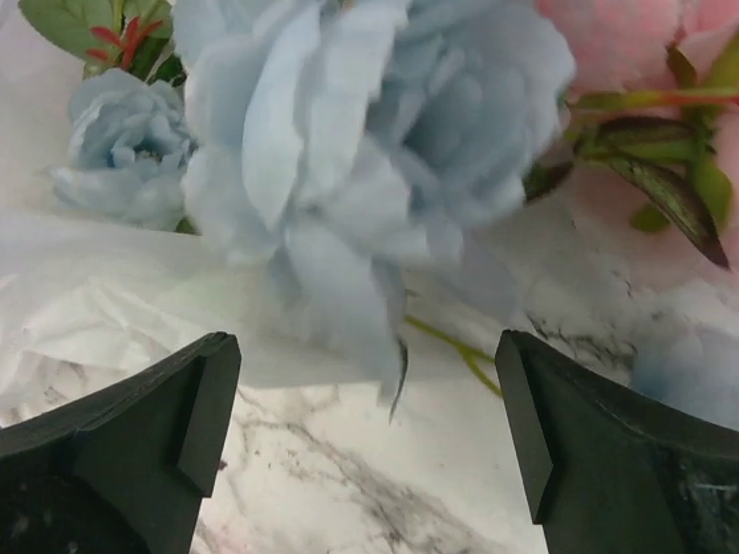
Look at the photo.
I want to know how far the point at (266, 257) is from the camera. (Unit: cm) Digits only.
11.3

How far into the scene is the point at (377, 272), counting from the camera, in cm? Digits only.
10.6

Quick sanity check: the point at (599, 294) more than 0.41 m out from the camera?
no

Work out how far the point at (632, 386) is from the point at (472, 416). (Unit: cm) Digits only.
6.2

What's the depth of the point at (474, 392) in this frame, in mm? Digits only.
206

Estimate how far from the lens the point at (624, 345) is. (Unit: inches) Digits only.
6.9

